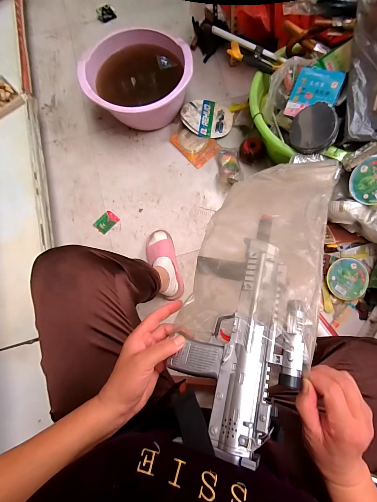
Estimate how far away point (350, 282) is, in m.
0.818
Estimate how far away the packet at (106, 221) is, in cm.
92.8
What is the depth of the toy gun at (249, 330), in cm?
33.5
